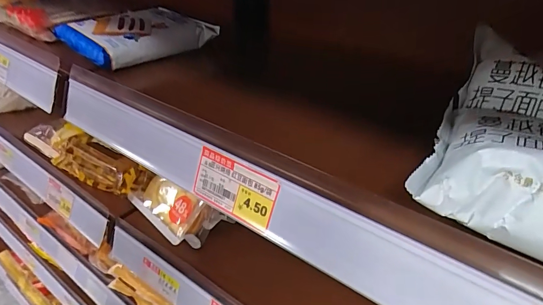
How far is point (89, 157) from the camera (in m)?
0.51
